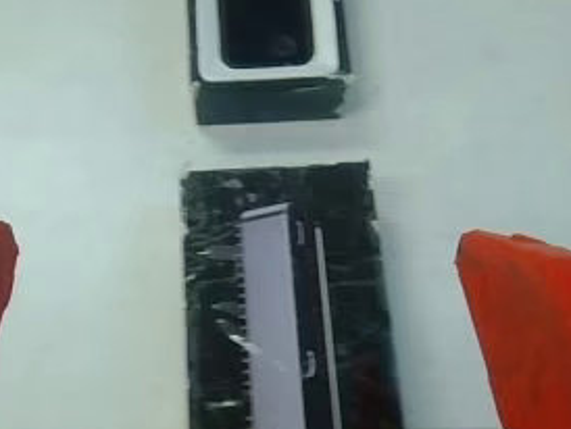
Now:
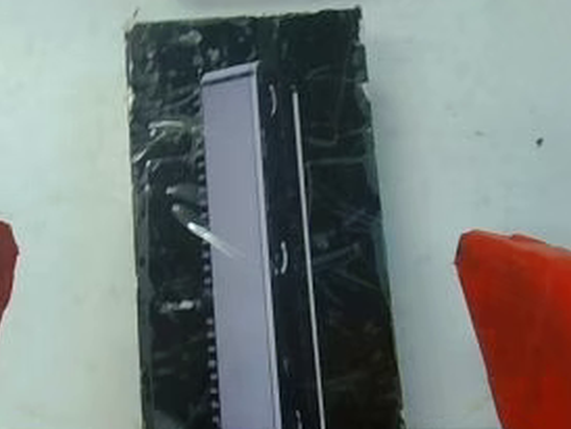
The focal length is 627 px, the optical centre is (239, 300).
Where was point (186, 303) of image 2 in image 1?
[228, 402]
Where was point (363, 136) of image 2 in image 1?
[374, 263]
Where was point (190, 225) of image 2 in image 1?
[232, 336]
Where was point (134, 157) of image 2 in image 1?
[186, 279]
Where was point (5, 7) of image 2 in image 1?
[76, 154]
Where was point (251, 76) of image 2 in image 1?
[282, 214]
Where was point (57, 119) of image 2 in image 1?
[116, 245]
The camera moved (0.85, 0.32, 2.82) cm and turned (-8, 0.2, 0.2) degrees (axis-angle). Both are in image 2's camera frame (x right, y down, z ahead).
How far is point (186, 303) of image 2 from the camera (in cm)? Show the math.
Same point in image 1: (228, 402)
Lens distortion: small
Without the rotation = (228, 402) rotated by (8, -0.2, -0.2) degrees = (226, 314)
Parallax in x = 226 - 186 = 40 px
Pixels from centre = 226 - 239 = -13 px
Depth = (focal length * move right - pixels from centre * move ahead) / parallax = (627 * 0.85 - (-13) * 2.82) / 40 = (532.95 - (-36.66)) / 40 = 569.61 / 40 = 14.2 cm
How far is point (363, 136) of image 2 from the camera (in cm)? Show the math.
Same point in image 1: (374, 263)
Lens distortion: small
Without the rotation = (374, 263) rotated by (8, -0.2, -0.2) degrees = (374, 173)
Parallax in y = 173 - 136 = 37 px
Pixels from centre = 173 - 300 = -127 px
Depth = (focal length * move down - pixels from centre * move ahead) / parallax = (627 * 0.32 - (-127) * 2.82) / 37 = (200.64 - (-358.14)) / 37 = 558.78 / 37 = 15.1 cm
